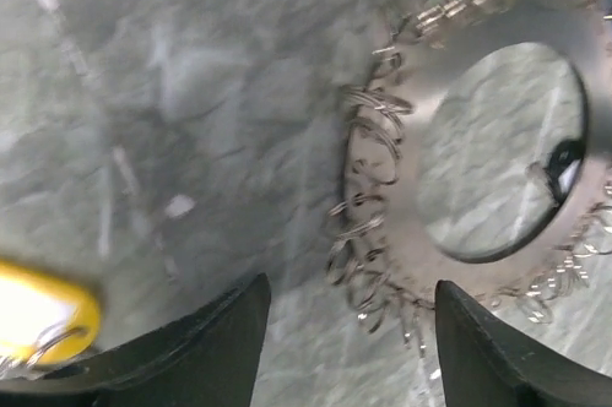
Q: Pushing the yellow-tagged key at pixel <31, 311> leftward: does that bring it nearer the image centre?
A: no
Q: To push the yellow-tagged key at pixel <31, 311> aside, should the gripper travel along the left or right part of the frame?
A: left
